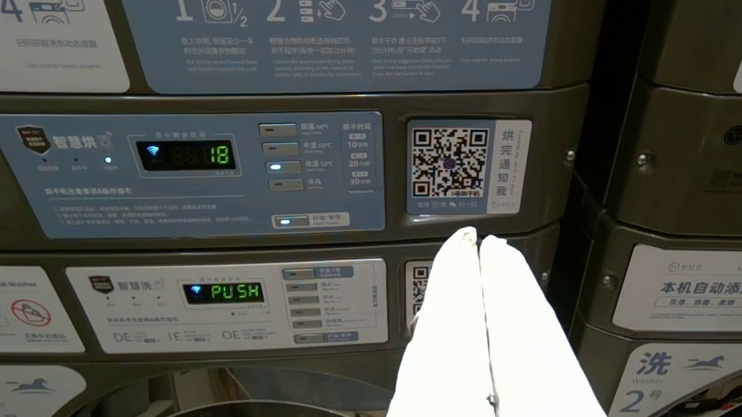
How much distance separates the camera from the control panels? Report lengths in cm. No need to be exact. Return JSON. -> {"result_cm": 39}
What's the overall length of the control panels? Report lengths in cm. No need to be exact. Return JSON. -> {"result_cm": 28}
